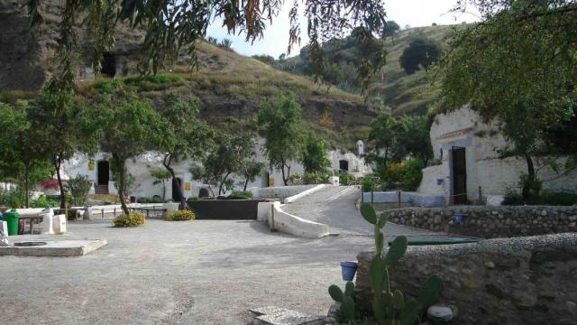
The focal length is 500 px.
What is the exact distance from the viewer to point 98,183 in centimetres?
4422

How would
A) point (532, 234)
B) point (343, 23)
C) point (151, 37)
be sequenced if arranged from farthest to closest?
point (532, 234)
point (343, 23)
point (151, 37)

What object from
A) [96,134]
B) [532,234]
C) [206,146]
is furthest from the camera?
[206,146]

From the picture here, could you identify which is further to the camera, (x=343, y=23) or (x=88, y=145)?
(x=88, y=145)

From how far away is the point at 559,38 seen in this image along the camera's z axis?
7992 mm

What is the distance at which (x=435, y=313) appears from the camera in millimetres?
4699

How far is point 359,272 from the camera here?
5535 mm

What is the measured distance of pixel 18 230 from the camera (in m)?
16.9

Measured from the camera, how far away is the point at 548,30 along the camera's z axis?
8141 millimetres

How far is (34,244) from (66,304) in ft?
21.5

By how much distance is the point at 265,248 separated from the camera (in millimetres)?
12938

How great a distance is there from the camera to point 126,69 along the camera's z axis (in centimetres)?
6931

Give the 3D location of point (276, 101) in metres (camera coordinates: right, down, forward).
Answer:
(-0.95, -4.73, 38.94)

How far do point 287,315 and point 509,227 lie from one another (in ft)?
33.8

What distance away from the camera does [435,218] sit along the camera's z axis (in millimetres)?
15625

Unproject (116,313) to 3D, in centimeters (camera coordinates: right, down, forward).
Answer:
(-222, 195, 648)

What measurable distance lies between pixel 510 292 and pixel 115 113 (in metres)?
18.6

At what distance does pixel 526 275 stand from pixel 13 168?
85.6 feet

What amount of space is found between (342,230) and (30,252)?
29.5ft

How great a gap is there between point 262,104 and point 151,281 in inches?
1266

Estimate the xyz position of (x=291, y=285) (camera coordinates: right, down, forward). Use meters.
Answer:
(0.05, 1.95, 7.95)

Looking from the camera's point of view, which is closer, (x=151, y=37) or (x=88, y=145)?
(x=151, y=37)
